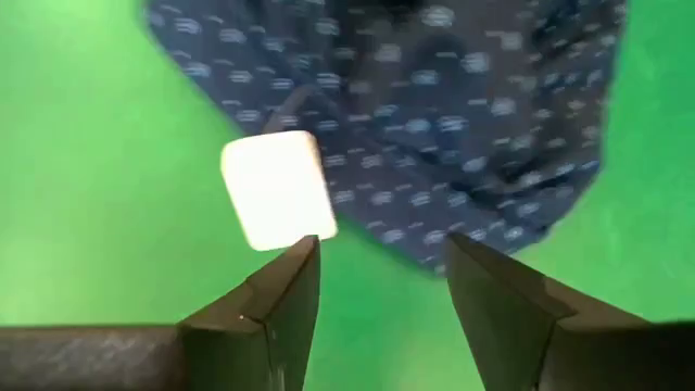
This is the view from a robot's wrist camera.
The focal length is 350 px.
Operator: distance camera point 508,20
Robot: 166 mm
Operator: Looking at this photo, what's the depth of point 93,33?
Robot: 186 mm
Operator: Next, the distance between point 71,140 and point 93,33.
Robot: 60 mm
Operator: What's the 3D distance point 538,96 to point 508,20?
Robot: 39 mm
Operator: distance from camera to point 538,96?
Robot: 169 mm
Operator: Need depth of point 381,299 from the camera.
Robot: 161 mm
